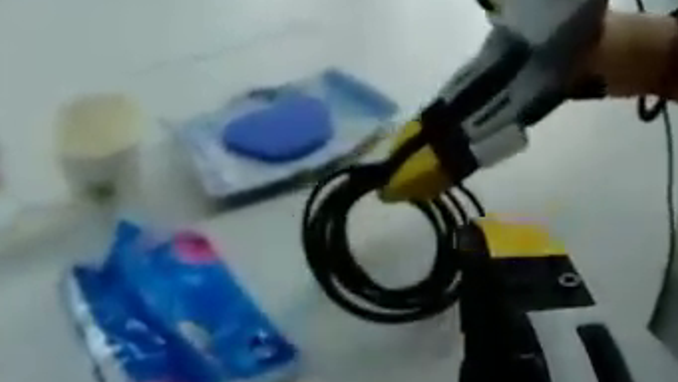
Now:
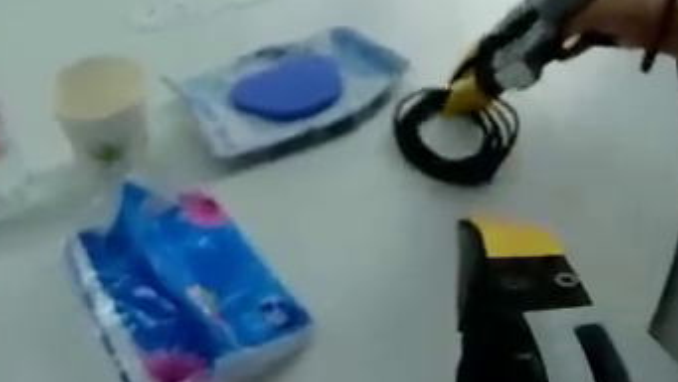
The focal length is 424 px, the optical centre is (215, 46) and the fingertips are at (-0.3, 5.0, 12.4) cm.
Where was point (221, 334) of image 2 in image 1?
[210, 366]
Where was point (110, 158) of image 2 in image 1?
[104, 195]
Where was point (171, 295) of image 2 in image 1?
[162, 329]
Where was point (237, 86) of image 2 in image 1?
[229, 127]
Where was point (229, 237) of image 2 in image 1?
[219, 275]
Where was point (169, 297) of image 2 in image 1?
[160, 331]
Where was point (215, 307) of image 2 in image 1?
[205, 341]
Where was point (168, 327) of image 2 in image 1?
[158, 359]
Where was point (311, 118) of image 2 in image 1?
[301, 159]
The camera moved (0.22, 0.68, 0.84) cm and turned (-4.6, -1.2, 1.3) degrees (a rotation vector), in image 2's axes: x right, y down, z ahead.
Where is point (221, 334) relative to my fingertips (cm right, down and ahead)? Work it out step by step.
Match in image 1: (210, 366)
Lens distortion: too large to triangulate
Depth by eye: about 17.3 cm
Right of the camera: about 0.3 cm
Down from the camera: about 14.1 cm
From the fingertips = (right, down, depth) - fingertips = (0.3, 14.1, 17.3) - (-0.3, 5.0, 12.4) = (0.6, 9.1, 4.9) cm
Between the fingers? no
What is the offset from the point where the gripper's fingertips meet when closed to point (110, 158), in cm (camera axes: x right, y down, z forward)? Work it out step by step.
Match in image 1: (104, 195)
Lens distortion: small
Corrected for the turn = (104, 195) rotated by (4.6, 1.2, -1.3) degrees = (119, 159)
Parallax in x = 119 - 110 = 9 px, too small to triangulate
Depth by eye: about 26.9 cm
Right of the camera: about -7.0 cm
Down from the camera: about 7.4 cm
From the fingertips = (right, down, depth) - fingertips = (-7.0, 7.4, 26.9) - (-0.3, 5.0, 12.4) = (-6.7, 2.4, 14.5) cm
Between the fingers? no
